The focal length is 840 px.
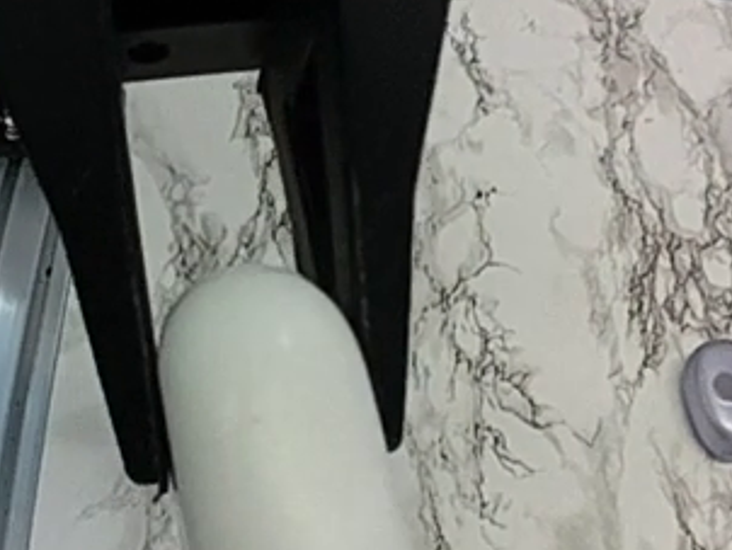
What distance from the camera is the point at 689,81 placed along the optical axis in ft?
1.89

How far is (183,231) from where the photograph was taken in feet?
1.37

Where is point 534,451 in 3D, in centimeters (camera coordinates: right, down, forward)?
(8.1, 8.3, 38.6)

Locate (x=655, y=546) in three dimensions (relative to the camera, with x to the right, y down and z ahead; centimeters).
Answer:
(14.0, 12.7, 36.9)

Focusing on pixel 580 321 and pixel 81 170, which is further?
pixel 580 321

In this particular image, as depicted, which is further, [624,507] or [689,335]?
[689,335]

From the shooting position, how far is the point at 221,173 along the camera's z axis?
0.44 metres

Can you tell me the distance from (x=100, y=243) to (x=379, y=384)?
0.04 m

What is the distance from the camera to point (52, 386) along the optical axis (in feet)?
1.17

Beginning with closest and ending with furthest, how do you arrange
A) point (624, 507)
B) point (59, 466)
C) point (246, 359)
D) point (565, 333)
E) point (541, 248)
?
point (246, 359)
point (59, 466)
point (624, 507)
point (565, 333)
point (541, 248)

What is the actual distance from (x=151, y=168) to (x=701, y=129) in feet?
1.21

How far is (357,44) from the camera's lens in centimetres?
10.1

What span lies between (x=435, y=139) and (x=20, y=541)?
1.041ft

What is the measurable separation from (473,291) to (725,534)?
181 millimetres

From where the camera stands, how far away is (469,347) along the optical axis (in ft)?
1.35

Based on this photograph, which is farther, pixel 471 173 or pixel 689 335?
pixel 471 173

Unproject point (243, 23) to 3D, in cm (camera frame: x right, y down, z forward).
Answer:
(-2.0, -4.3, 13.8)

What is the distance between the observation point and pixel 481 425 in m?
0.39

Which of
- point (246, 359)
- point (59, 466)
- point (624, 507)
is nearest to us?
point (246, 359)

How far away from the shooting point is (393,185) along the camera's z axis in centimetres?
10.5

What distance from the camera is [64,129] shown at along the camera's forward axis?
9.3cm

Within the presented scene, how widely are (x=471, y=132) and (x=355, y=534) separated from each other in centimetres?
43.4

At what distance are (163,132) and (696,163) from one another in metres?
0.34
